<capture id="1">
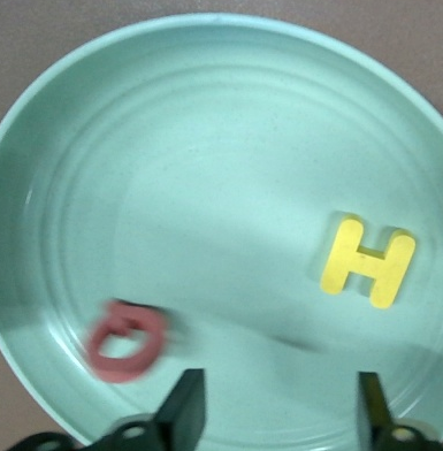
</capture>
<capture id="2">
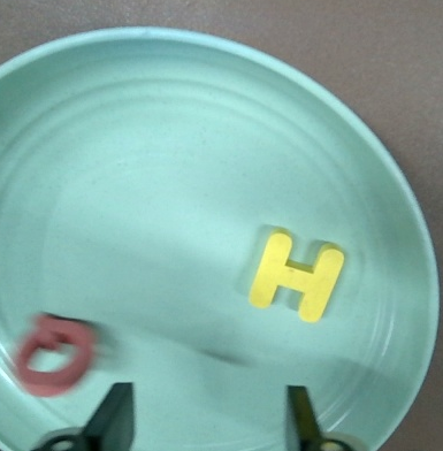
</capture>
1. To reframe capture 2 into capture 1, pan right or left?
left
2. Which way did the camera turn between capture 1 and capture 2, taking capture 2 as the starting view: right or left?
left
